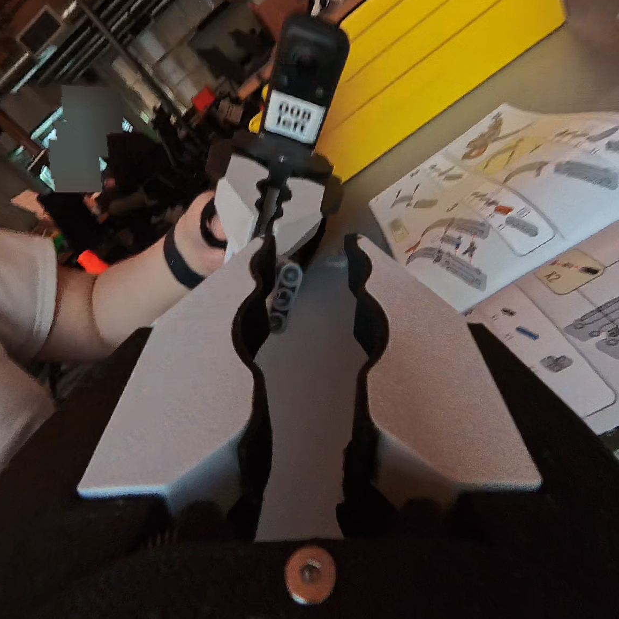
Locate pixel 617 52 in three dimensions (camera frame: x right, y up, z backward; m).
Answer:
(0.201, 0.169, -0.261)

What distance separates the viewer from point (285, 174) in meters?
0.281

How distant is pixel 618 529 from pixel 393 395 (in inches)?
1.40

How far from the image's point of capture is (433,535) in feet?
0.195

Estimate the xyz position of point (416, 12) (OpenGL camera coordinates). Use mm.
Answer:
(88, 243, -326)

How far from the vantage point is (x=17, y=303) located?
1.386ft

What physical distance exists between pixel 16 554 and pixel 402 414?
5.8 centimetres

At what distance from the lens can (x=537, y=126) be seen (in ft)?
0.829

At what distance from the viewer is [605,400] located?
13.2cm

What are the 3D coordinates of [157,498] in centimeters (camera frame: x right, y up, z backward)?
(-2.2, -2.7, -6.6)

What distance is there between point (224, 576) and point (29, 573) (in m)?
0.026

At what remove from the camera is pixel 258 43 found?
304.4 cm

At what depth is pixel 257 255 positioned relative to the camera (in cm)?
12.0

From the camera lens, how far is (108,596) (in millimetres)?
52

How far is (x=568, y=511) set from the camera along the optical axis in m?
0.062
